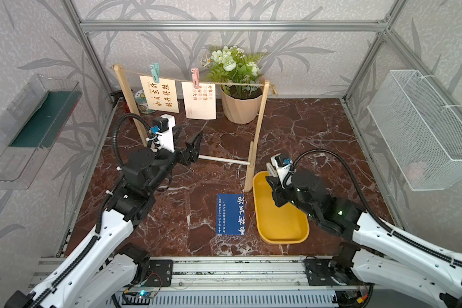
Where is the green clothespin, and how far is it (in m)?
(155, 70), 0.652 m
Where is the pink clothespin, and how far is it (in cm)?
(195, 72), 63.2 cm
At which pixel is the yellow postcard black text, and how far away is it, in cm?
(162, 95), 73.7 cm
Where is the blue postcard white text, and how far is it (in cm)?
(230, 208), 87.9 cm
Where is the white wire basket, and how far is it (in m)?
(440, 150), 0.616 m
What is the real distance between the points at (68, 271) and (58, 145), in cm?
56.4
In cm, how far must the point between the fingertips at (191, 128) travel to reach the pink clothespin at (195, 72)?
16.3
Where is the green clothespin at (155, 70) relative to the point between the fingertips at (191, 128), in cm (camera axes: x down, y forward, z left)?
-15.4, -5.2, 9.0
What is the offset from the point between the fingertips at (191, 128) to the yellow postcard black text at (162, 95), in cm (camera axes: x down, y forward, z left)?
-9.6, 3.3, 9.2
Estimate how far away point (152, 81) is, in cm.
69.3
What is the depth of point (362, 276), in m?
0.611
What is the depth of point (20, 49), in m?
0.704
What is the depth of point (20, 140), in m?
0.675
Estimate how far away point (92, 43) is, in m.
1.020
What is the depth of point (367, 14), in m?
0.950
